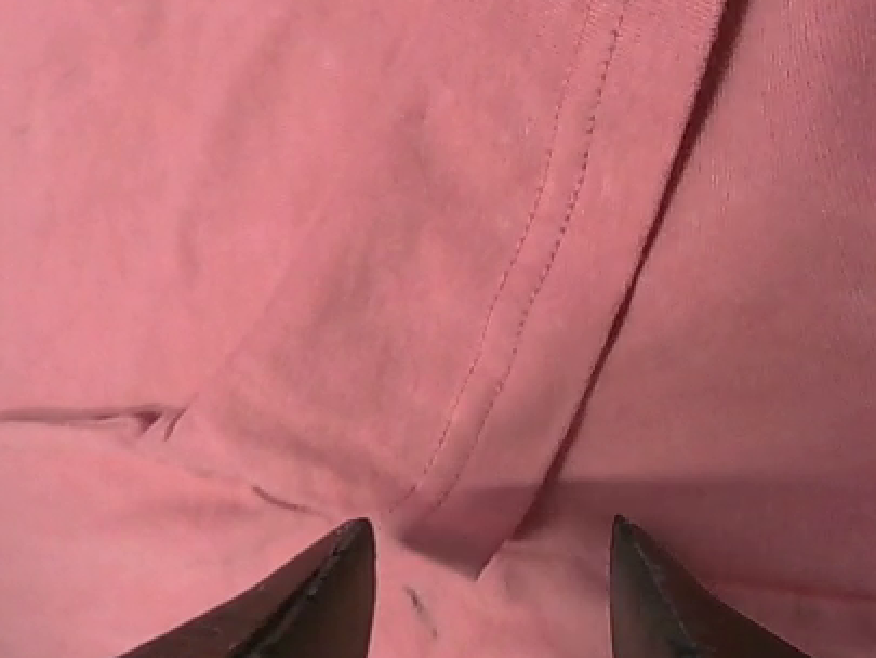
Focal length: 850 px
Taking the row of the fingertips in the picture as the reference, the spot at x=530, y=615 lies below it.
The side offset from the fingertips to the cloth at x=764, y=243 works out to 1.6 inches right.
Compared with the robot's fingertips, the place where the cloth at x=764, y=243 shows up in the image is higher.
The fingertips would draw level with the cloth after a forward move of 0.9 inches.
